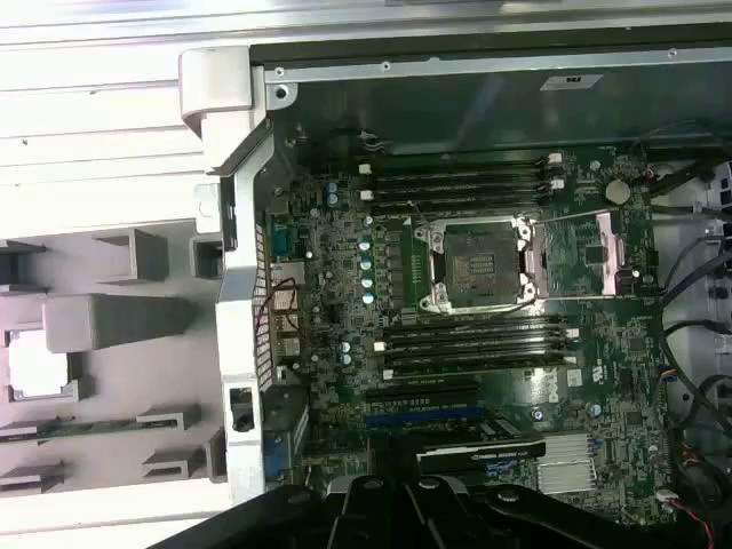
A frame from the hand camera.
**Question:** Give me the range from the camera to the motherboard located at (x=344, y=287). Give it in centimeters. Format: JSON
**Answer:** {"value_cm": 35.9}

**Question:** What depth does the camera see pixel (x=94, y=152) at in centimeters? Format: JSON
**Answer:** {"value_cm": 37.7}

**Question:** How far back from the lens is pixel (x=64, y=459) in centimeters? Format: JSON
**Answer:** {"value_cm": 35.9}

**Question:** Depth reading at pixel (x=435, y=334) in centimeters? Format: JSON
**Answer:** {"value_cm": 35.8}

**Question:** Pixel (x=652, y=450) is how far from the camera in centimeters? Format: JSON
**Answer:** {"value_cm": 35.9}

